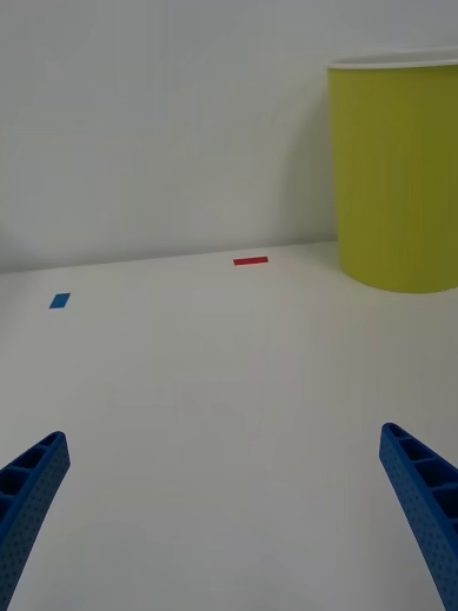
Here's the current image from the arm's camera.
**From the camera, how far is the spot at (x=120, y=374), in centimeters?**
~42cm

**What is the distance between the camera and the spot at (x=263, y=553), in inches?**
~10in

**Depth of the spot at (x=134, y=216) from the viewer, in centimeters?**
~63cm

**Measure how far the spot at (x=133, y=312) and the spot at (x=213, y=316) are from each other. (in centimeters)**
~9cm

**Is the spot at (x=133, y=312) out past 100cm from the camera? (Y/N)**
N

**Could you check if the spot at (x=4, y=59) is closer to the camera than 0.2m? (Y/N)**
N

